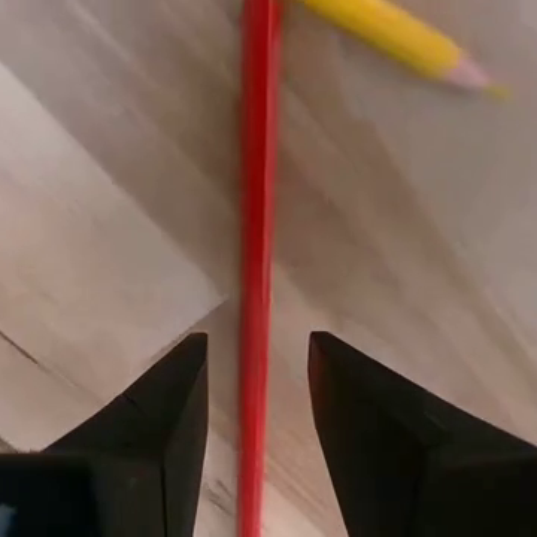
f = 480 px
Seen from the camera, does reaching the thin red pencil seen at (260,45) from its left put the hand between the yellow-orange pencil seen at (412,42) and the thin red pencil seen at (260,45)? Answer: No.
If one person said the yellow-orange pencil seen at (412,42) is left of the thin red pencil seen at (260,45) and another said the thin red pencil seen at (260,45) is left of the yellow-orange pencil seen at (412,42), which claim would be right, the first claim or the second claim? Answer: The second claim.
